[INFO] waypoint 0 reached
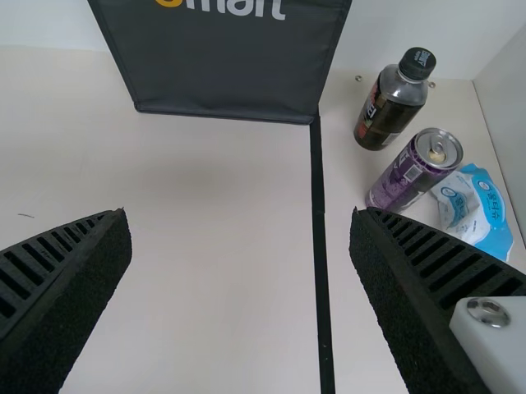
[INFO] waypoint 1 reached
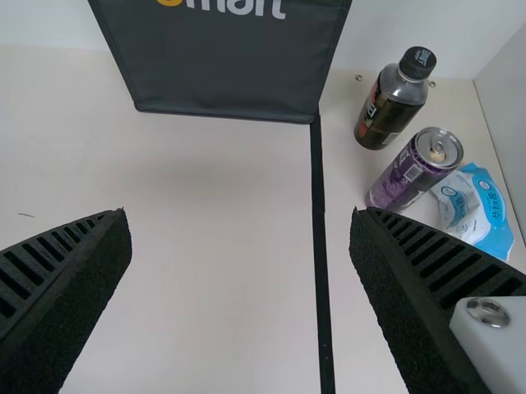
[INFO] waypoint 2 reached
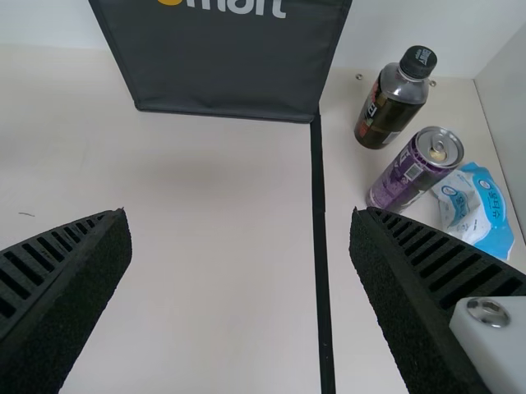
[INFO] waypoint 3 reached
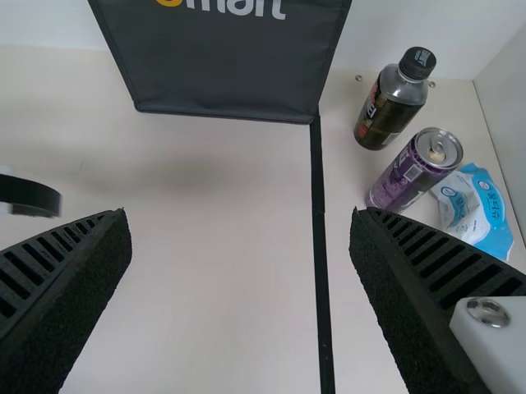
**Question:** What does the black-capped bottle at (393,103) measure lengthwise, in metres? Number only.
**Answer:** 0.167

